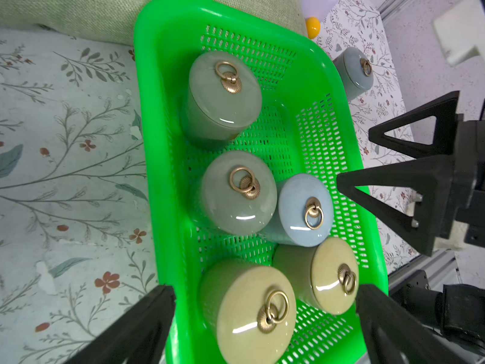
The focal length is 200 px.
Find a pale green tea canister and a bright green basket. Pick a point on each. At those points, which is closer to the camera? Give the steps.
Pale green tea canister: pixel (223, 102), depth ≈ 19.3 cm
Bright green basket: pixel (302, 134), depth ≈ 35.1 cm
Depths: 19.3 < 35.1
Closer: pale green tea canister
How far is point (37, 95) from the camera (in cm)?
19.9
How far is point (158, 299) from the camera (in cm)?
8.1
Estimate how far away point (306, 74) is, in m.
0.299
